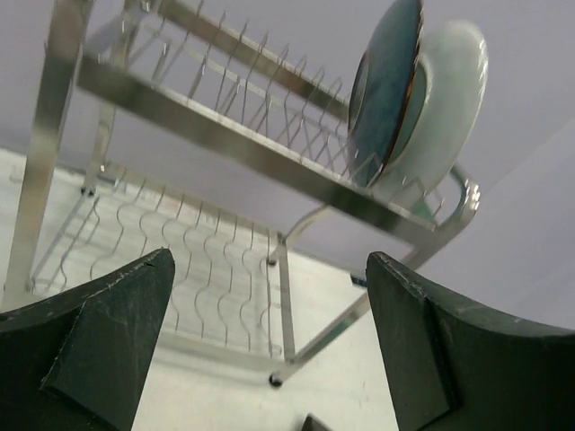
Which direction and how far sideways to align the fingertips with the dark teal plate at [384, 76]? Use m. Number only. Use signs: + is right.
+0.101
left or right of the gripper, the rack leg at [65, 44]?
left
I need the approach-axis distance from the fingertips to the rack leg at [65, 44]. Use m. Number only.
0.164
